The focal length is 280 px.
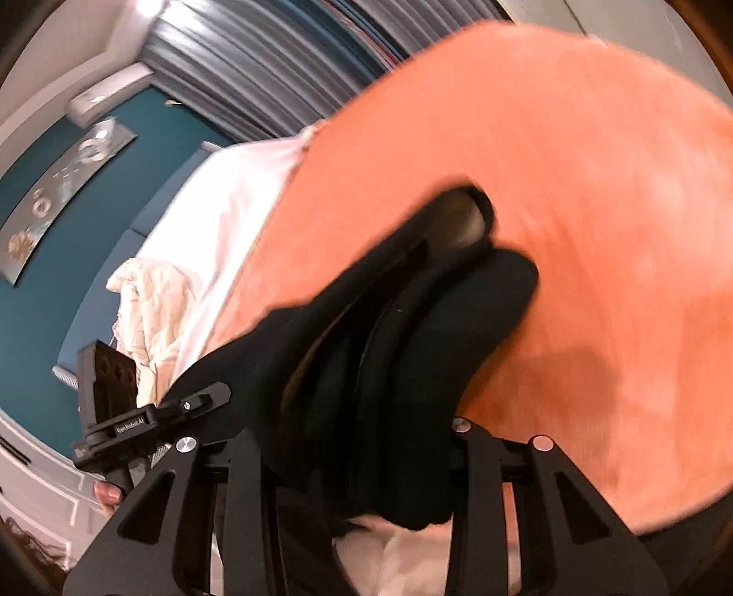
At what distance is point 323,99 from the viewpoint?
1780mm

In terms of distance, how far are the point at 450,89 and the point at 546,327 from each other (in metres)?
0.65

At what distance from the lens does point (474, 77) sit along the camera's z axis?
0.47 metres

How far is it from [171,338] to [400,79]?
1326 mm

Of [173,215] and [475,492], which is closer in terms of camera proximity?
[475,492]

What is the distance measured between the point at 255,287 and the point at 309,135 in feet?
3.96

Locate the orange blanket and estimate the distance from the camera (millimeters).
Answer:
[573,206], 177 millimeters

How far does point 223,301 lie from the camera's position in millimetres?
793

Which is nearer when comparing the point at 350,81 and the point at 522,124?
the point at 522,124

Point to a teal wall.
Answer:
(69, 257)

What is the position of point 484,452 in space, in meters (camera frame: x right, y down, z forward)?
(0.034, 0.044, 0.068)

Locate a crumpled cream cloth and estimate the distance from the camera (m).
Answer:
(151,303), 0.651 m

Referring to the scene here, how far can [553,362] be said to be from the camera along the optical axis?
0.468 ft

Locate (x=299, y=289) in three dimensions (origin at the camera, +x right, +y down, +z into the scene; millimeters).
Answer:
(-116, -16, 484)

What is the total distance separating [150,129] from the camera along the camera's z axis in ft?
4.90

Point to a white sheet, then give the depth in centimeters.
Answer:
[220,206], 91.5 centimeters

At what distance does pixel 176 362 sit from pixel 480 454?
0.79 metres

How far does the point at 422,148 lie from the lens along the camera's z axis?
1.468 feet

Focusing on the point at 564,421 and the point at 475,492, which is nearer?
the point at 475,492

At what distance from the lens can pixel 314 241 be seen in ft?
1.82

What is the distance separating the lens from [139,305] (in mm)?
633

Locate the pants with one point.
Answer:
(390, 349)
